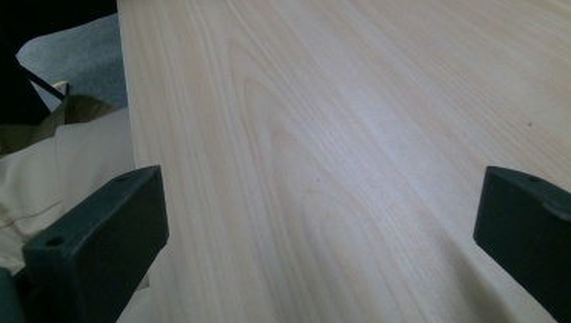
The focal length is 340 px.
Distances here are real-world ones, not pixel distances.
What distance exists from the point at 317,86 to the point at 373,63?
0.117 ft

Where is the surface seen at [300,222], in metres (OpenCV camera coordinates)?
(0.007, 0.026, 0.144)

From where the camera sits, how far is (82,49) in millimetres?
1572

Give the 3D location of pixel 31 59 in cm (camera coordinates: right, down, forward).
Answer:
(-123.1, -49.7, 162.3)

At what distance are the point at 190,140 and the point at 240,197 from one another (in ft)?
0.165

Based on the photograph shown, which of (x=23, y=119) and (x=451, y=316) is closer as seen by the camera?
(x=451, y=316)

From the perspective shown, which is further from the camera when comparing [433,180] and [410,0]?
[410,0]

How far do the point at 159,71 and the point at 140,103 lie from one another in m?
0.029

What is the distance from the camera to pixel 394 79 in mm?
182

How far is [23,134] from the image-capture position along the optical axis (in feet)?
1.187

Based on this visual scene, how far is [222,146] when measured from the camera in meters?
0.176

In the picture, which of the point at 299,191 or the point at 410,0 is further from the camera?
the point at 410,0

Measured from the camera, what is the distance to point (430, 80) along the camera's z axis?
0.579 feet

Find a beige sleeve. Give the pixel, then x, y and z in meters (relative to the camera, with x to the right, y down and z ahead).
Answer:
[48, 163], at (-0.186, 0.002, 0.264)

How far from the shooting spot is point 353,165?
0.155m

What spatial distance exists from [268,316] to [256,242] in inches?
1.17

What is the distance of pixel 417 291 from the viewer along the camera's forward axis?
0.393ft

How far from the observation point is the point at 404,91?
175mm
